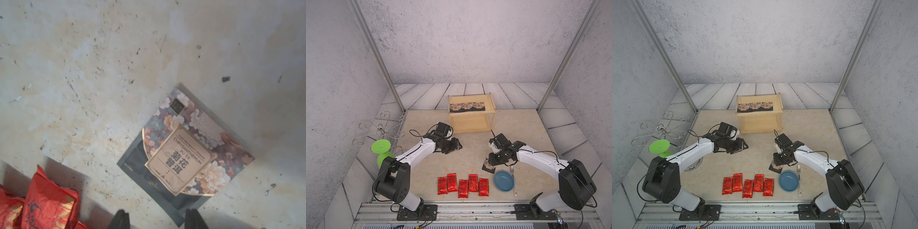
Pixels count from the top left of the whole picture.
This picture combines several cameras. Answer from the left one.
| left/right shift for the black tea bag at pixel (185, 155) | Right: 2 cm |
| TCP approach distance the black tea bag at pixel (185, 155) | 6 cm |
